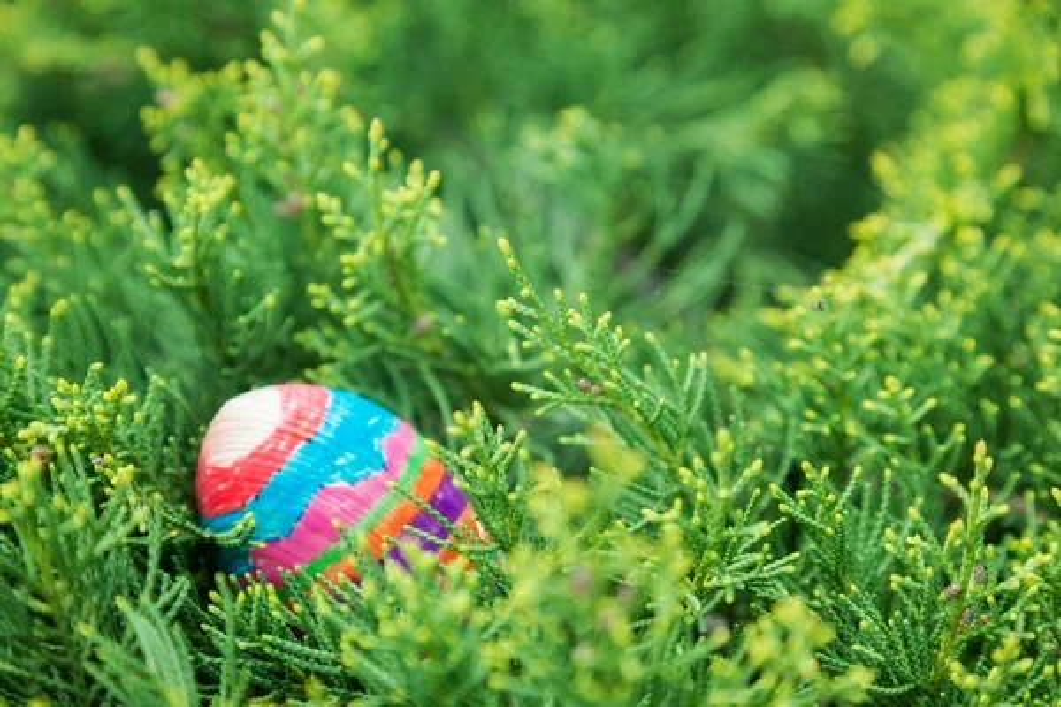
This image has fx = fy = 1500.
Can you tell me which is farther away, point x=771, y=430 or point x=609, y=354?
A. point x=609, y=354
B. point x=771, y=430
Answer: B. point x=771, y=430
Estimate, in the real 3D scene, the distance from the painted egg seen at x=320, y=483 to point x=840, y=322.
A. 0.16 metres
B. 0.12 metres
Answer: B. 0.12 metres
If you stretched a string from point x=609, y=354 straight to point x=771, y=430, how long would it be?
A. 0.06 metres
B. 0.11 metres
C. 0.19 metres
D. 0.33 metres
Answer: A. 0.06 metres
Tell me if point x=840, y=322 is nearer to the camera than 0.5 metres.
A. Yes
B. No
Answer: A. Yes
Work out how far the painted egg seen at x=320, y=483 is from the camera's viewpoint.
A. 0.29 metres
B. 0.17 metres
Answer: A. 0.29 metres
